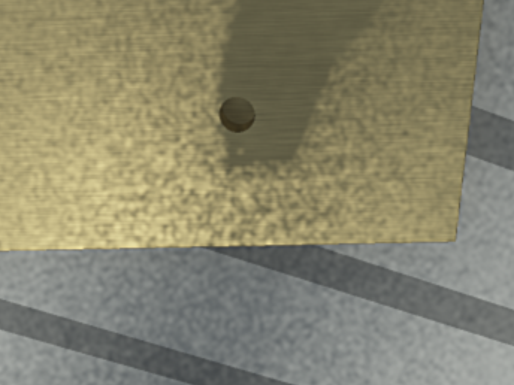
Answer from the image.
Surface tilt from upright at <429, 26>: 90 degrees
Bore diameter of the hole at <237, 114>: 0.9cm
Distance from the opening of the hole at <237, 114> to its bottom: 0.8cm
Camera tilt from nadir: 23 degrees
